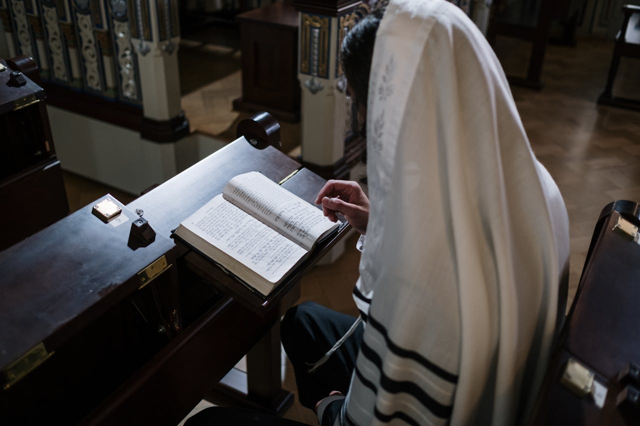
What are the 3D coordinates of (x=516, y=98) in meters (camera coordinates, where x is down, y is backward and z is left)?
(-0.96, -5.08, -1.65)

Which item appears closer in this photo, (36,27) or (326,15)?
(326,15)

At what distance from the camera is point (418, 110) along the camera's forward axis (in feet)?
2.94

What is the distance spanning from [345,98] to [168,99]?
1.17m

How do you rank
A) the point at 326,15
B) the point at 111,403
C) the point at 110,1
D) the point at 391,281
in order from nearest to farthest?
1. the point at 391,281
2. the point at 111,403
3. the point at 326,15
4. the point at 110,1

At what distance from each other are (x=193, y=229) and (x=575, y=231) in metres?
2.57

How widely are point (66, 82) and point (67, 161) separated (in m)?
0.57

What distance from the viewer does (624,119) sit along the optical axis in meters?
4.75

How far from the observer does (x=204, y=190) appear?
5.74 ft

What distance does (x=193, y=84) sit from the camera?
4645mm

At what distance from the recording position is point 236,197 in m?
1.66

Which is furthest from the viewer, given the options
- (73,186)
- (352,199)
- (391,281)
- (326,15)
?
(73,186)

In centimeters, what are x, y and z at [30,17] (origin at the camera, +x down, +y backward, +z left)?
(-131, -405, 194)

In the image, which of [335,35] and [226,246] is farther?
[335,35]

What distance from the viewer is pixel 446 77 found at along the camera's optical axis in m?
0.88

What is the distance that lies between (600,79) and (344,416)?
515 centimetres

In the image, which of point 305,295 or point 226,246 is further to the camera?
point 305,295

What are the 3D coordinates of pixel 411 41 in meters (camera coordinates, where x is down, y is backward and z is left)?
(-0.25, -0.89, -0.13)

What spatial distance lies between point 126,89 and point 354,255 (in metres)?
1.82

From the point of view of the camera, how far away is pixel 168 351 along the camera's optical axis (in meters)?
1.58

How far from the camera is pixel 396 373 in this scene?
103 cm

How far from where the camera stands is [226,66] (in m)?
4.93

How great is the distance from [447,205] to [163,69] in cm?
303
